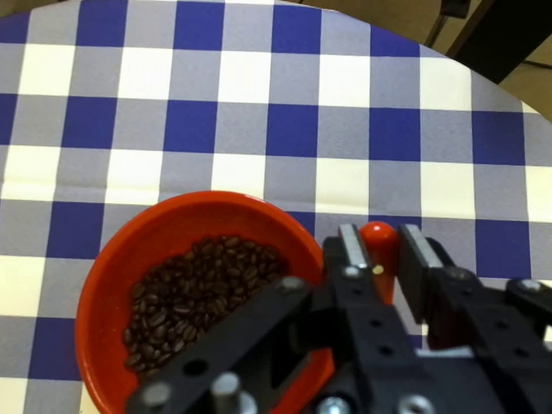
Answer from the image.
<question>Are the camera and the spot at (43, 383) separated by more than 0.2 m?
A: Yes B: No</question>
<answer>A</answer>
<question>Are the camera and the spot at (521, 78) separated by more than 2 m?
A: Yes B: No</question>
<answer>B</answer>
<question>Are the camera and the spot at (464, 75) separated by more than 0.68 m?
A: Yes B: No</question>
<answer>B</answer>
<question>Are the camera and the spot at (524, 384) separated by more than 0.03 m?
A: Yes B: No</question>
<answer>A</answer>
<question>Are the camera and the spot at (22, 371) separated by more than 0.7 m?
A: No B: Yes</question>
<answer>A</answer>
